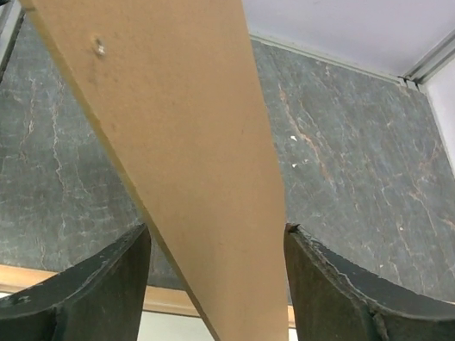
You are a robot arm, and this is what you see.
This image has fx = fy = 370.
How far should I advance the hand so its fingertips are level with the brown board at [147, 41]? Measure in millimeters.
20
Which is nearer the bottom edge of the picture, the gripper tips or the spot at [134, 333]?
the spot at [134, 333]
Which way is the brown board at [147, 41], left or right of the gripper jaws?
left
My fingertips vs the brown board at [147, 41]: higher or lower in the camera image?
lower
